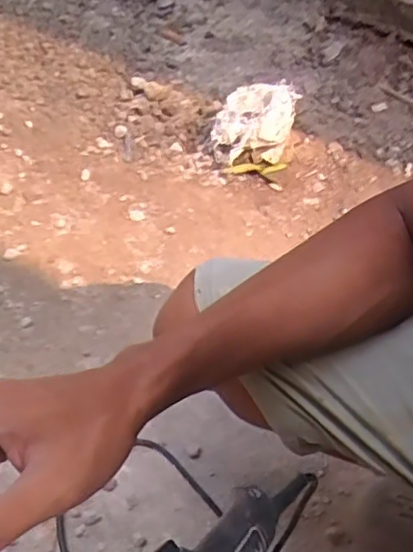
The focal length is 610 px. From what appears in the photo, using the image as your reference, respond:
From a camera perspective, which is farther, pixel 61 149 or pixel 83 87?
pixel 83 87

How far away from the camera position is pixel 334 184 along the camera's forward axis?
1.132 m

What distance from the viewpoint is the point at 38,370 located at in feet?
2.722

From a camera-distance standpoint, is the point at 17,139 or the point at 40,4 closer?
the point at 17,139

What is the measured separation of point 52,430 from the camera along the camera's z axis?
0.976 ft

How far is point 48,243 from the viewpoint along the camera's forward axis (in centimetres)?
99.9

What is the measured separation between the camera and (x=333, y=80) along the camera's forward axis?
1.399 m

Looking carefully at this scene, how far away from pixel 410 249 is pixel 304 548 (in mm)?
407

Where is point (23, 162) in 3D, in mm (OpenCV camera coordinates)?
(-332, -205, 1140)

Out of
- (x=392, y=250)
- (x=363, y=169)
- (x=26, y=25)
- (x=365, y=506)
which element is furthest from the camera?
(x=26, y=25)

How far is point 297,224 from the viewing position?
106.1cm

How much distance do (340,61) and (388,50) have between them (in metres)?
0.124

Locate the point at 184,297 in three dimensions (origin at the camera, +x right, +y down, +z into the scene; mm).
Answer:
(-17, 17, 494)

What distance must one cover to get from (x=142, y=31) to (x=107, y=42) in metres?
0.107

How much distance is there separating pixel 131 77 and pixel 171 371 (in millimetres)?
1138

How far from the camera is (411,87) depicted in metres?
1.386

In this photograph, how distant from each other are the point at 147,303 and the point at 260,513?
0.547m

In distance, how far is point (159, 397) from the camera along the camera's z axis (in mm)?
342

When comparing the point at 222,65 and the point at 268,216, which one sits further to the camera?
the point at 222,65

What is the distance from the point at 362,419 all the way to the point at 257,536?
0.425 feet

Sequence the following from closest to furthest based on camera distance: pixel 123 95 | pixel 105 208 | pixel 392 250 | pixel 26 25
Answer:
pixel 392 250, pixel 105 208, pixel 123 95, pixel 26 25

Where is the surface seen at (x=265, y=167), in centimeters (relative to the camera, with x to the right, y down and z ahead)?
(11.0, -20.1, 113.6)

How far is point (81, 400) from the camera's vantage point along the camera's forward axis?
31.3 cm
